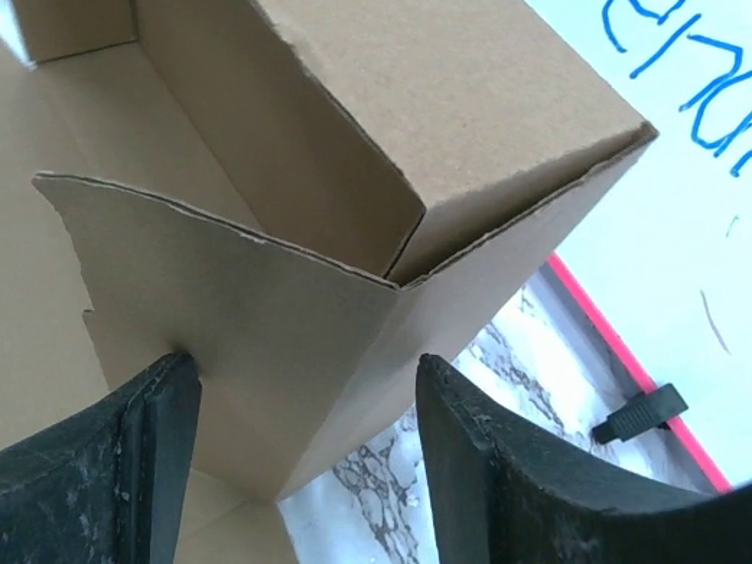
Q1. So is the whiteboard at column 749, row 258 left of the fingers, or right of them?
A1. Right.

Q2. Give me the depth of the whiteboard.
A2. 259mm.

